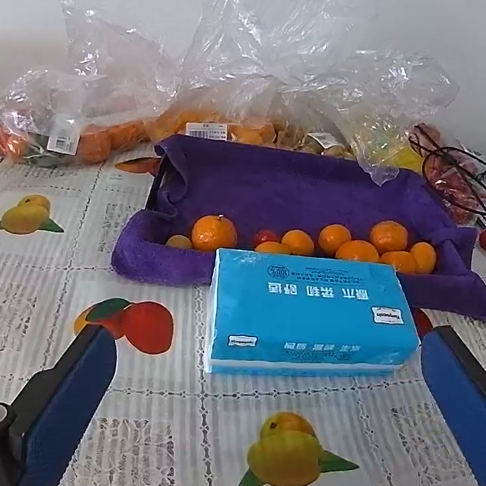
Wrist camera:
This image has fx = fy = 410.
> How wide does the blue tissue pack at (284, 314) measure? No need to be exact. Tell me briefly.
The blue tissue pack at (284, 314): about 93 millimeters.
> Seen from the camera, which is farther off, the large orange at (211, 233) or the purple towel at (266, 189)? Tell me briefly.
Farther: the purple towel
> Using depth, how far is the purple towel at (266, 189) from the blue tissue pack at (284, 314)? No need to be exact. Tell me briefly.
Close to 241 millimeters.
> What's the camera's distance to the blue tissue pack at (284, 314)? No need to be exact. Tell me briefly.
277 millimeters.
